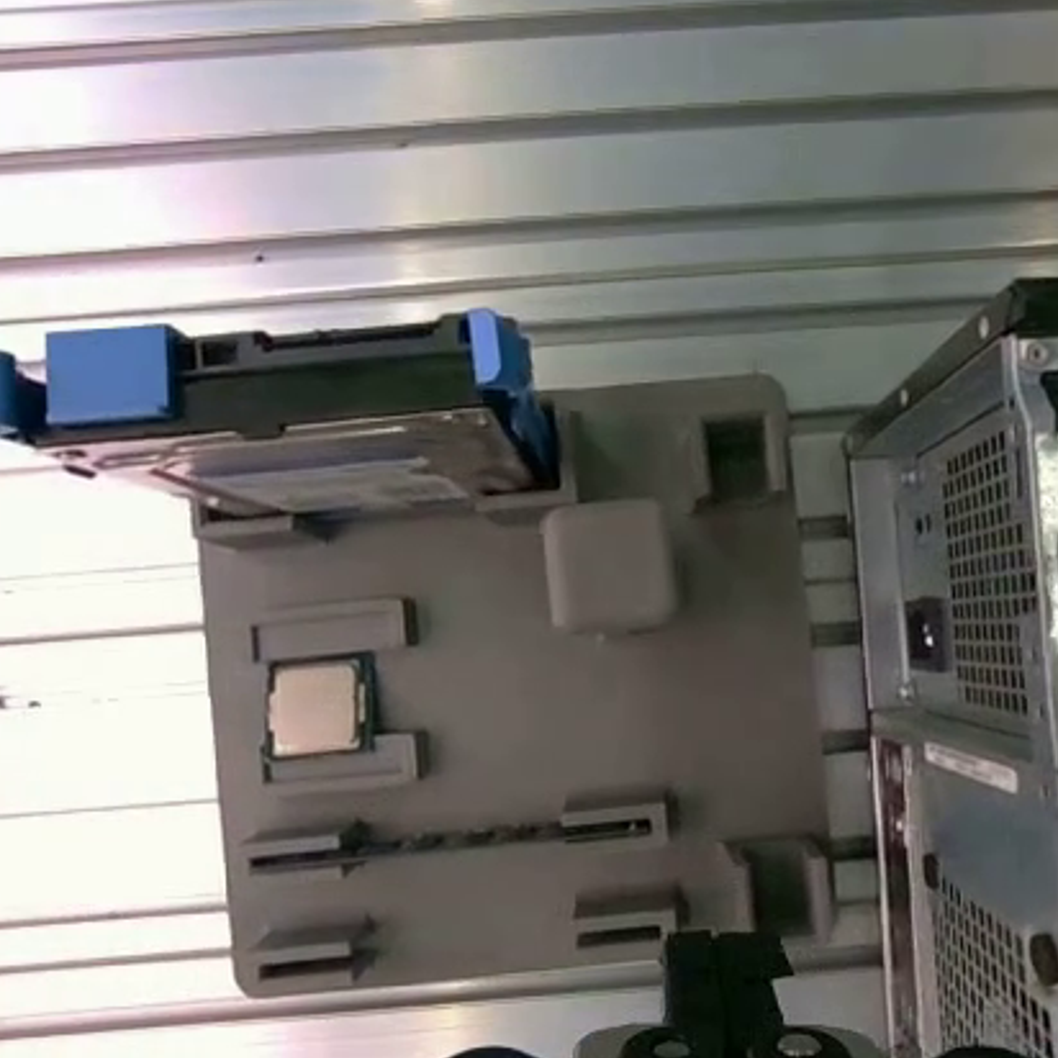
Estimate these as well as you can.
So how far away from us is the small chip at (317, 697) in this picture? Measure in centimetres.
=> 35.8 centimetres
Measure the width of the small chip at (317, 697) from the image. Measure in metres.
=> 0.035 metres
